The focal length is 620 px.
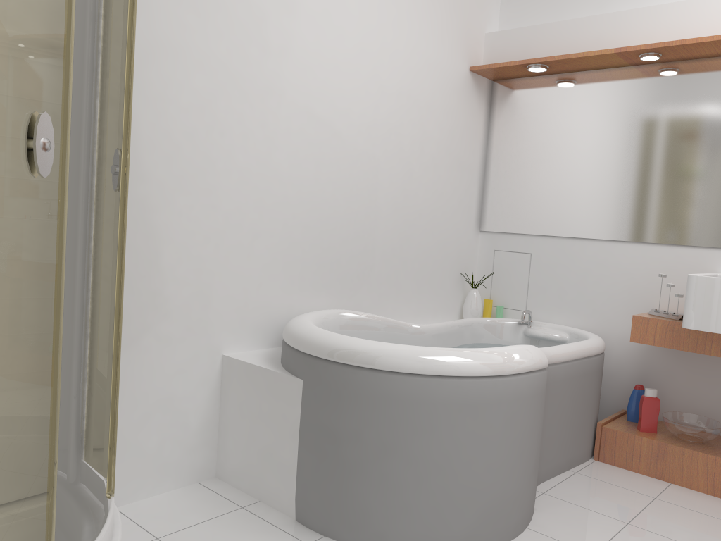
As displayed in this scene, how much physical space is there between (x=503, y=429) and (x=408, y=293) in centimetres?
133

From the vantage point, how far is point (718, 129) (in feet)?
9.55

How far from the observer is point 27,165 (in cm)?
103

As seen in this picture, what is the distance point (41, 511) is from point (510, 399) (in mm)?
1388

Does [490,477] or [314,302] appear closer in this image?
[490,477]

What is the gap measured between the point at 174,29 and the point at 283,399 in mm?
1319

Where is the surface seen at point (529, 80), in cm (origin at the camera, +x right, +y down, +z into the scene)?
(96, -107, 353)

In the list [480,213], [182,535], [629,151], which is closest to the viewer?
[182,535]

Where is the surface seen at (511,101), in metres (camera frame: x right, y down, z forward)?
(0.87, -0.98, 3.61)

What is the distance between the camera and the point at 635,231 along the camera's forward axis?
10.4ft

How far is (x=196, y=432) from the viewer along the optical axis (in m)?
2.36

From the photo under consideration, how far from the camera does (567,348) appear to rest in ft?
8.90

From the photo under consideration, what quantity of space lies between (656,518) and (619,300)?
3.86 feet

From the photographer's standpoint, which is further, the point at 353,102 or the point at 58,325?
the point at 353,102

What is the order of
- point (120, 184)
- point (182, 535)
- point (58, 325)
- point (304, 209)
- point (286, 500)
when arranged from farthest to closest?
point (304, 209)
point (286, 500)
point (182, 535)
point (120, 184)
point (58, 325)

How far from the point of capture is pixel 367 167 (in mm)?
2929

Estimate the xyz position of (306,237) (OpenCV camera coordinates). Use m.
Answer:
(-0.23, -0.14, 2.68)

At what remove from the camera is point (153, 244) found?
2.14 m

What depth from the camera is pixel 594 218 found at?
130 inches

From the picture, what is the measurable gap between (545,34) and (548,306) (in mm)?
1467

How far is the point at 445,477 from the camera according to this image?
196 cm

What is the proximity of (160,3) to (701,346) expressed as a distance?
98.5 inches
